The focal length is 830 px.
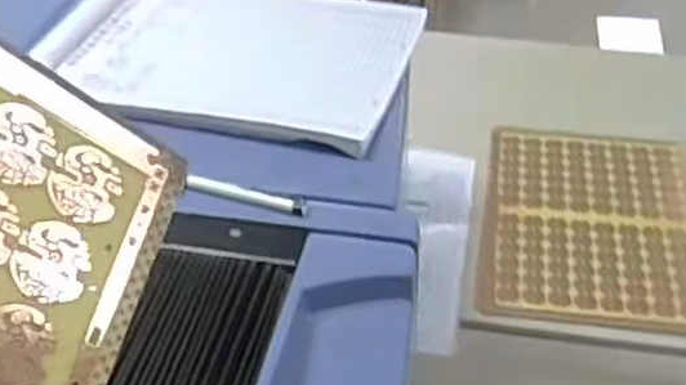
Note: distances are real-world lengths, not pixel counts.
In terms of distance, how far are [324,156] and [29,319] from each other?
408mm

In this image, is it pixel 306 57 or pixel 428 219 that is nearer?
pixel 306 57

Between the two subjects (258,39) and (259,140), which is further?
(258,39)

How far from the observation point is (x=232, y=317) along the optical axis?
0.52m

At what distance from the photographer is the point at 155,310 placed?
51.6 centimetres

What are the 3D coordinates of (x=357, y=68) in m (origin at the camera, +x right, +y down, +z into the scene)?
(0.013, -0.104, 0.713)

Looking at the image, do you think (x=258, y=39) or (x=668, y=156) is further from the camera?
(x=668, y=156)

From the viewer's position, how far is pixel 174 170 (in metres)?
0.27

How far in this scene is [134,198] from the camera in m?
0.25

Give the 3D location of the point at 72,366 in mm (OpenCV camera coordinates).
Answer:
(-76, 49, 231)

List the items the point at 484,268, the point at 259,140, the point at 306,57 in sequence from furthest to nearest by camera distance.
the point at 484,268 > the point at 306,57 > the point at 259,140

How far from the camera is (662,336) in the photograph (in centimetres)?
76.4

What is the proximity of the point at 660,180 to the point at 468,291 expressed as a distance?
0.933ft

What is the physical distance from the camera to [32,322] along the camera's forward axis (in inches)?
8.93

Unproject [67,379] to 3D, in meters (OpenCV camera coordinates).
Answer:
(-0.076, 0.052, 0.230)

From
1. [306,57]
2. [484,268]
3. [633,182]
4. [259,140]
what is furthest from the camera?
[633,182]

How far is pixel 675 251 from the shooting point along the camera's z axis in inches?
33.43

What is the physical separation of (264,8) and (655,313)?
478 mm

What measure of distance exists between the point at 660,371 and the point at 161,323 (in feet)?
4.01

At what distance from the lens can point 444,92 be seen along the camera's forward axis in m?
1.03

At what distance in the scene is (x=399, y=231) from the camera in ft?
1.88

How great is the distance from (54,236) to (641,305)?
68.0cm

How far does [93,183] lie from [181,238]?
1.033ft
